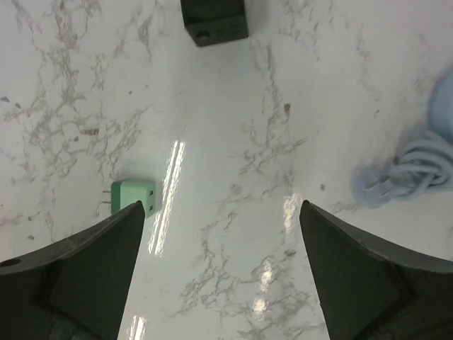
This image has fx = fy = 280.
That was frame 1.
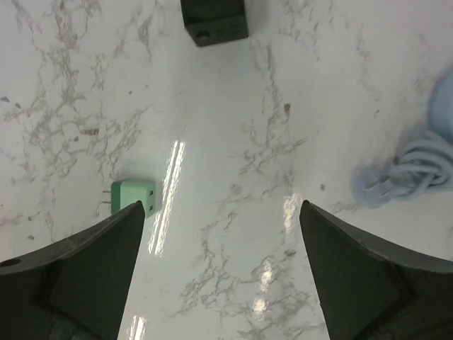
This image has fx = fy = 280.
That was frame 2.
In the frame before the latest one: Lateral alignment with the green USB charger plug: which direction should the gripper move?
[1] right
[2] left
2
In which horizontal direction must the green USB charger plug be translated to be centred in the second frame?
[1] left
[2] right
2
